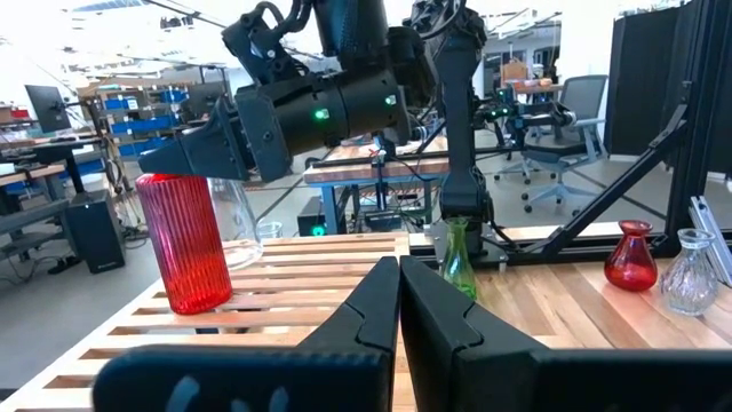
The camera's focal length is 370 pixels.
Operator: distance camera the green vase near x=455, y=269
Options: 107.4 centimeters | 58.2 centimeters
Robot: 58.2 centimeters
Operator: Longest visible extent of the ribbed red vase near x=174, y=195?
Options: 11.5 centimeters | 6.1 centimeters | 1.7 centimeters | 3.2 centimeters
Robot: 11.5 centimeters
